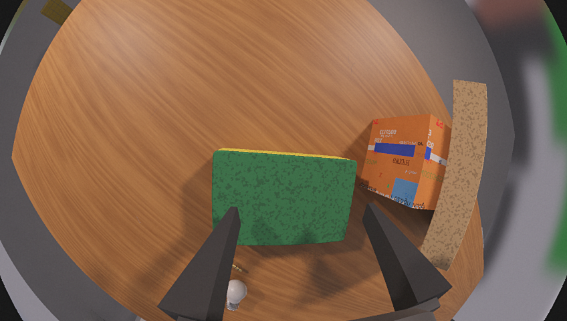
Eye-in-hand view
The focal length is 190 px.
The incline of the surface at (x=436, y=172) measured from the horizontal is 0°.
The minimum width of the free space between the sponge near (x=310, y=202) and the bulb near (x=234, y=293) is 61 mm.
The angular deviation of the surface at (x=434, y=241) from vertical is 29°.
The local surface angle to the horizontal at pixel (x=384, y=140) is 90°.
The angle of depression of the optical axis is 77°.
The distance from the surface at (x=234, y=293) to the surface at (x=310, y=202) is 119 mm.
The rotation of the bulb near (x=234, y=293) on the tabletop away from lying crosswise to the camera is 74°.
